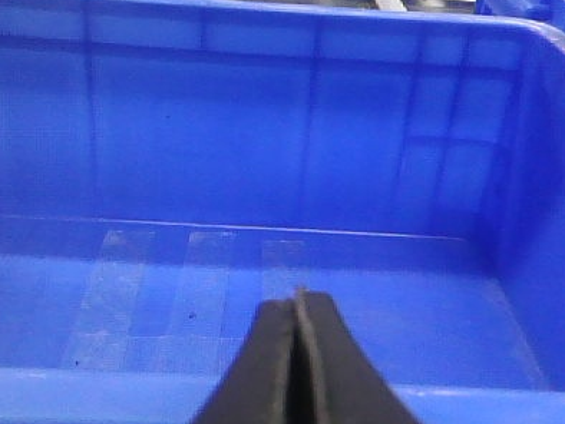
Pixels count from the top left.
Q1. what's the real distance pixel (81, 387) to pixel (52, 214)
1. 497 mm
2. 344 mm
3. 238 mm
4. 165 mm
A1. 2. 344 mm

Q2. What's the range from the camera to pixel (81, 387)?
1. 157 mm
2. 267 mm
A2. 1. 157 mm

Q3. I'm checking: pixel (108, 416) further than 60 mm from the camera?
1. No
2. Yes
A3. 2. Yes

